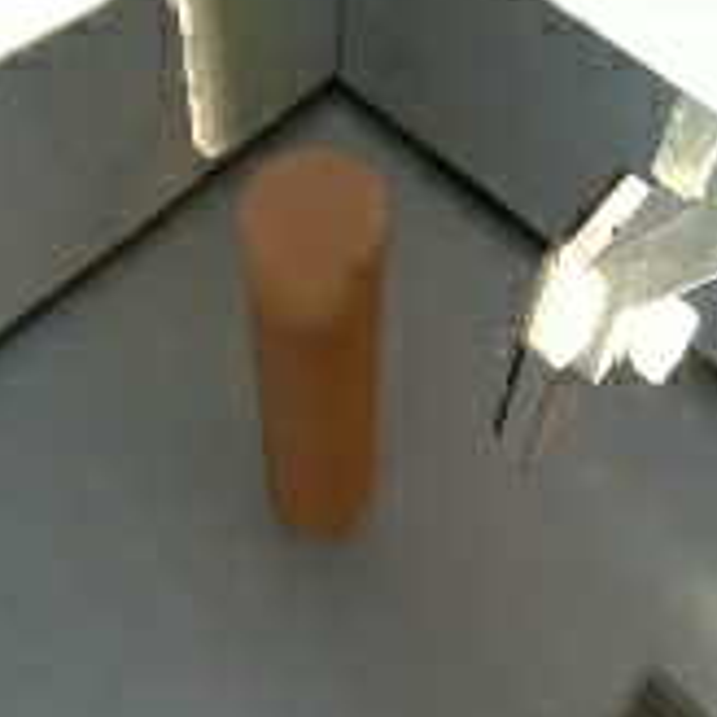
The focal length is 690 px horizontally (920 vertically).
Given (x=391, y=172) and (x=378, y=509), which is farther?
(x=391, y=172)

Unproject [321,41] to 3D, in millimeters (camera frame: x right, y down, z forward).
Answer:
(-20, -129, 375)

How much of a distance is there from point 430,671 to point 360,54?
0.816 ft

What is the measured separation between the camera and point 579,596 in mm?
242

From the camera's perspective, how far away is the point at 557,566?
24.8 cm

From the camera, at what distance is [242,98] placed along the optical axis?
0.427 ft

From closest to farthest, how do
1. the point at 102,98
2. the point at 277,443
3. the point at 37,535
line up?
the point at 277,443
the point at 37,535
the point at 102,98

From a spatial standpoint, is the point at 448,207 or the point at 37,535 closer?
the point at 37,535

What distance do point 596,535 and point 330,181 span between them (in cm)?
14.3

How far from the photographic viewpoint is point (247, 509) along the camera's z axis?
25.4 cm

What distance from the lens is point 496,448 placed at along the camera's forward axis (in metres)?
0.271

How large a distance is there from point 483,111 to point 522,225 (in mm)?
45

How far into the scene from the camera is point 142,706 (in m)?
0.217

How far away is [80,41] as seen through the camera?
28.3cm

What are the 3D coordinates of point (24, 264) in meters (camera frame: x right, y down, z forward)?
(-0.144, -0.030, 0.288)

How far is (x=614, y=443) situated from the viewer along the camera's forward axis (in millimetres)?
275

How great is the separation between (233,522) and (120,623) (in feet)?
0.157

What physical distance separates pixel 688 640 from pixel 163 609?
180 millimetres

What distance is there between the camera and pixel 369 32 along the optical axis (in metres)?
0.367

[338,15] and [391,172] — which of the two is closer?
[391,172]

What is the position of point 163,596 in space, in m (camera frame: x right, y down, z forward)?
(-0.069, 0.063, 0.236)

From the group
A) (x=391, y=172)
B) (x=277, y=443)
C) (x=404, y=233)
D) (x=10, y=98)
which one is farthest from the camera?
(x=391, y=172)

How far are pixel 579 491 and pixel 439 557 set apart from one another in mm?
59
